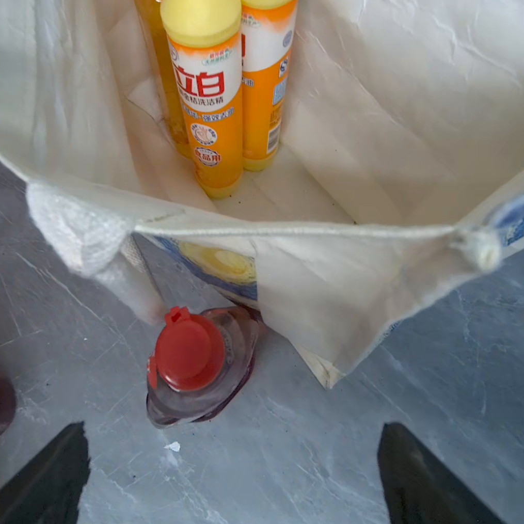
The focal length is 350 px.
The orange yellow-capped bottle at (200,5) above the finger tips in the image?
yep

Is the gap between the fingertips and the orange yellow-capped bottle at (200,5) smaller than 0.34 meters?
yep

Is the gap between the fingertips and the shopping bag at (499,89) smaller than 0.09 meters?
nope

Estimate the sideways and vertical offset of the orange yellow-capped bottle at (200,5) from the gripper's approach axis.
left by 0.022 meters, then up by 0.116 meters

